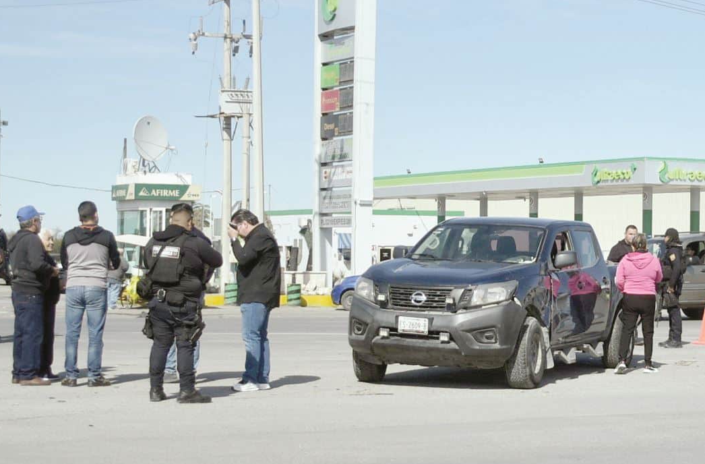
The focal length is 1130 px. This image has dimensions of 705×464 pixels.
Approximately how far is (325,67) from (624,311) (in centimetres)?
2386

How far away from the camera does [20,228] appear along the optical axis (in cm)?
1257

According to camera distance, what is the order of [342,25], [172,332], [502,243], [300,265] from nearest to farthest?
1. [172,332]
2. [502,243]
3. [342,25]
4. [300,265]

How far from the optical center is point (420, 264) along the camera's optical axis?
1282 centimetres

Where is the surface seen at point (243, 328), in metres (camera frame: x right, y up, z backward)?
(-1.13, -1.00, -11.80)

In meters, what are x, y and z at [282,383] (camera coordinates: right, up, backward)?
(-0.79, -1.71, -12.78)

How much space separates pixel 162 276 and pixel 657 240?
57.6ft

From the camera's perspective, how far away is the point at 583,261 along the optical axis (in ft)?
47.0

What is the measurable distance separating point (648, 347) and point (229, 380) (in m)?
5.46

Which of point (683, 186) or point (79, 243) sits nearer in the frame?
point (79, 243)

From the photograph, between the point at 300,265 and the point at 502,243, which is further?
the point at 300,265

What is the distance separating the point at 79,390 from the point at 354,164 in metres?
23.7

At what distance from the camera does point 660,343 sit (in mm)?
18984

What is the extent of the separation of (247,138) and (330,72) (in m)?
5.14

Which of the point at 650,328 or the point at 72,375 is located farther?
the point at 650,328

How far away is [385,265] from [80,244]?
3323mm

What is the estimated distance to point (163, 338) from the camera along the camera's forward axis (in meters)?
10.7

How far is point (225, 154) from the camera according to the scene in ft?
147

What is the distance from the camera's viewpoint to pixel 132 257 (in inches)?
2647

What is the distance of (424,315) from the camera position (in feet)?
38.9

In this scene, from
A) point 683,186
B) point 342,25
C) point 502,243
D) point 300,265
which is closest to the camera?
point 502,243

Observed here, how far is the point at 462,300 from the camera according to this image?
1182 cm

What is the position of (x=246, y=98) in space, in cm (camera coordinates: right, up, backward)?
(-376, 471, -4008)
